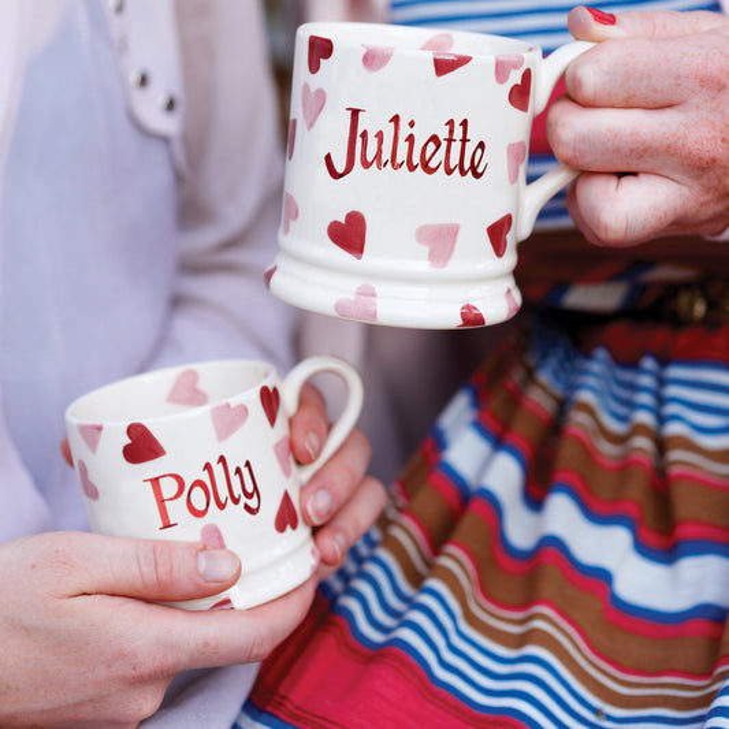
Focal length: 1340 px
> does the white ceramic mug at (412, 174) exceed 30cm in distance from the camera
yes
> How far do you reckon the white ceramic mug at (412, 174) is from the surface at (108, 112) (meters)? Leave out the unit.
0.240
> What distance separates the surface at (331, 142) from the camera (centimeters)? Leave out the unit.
44.4
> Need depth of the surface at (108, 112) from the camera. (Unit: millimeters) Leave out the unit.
628
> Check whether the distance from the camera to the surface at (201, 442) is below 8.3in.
no
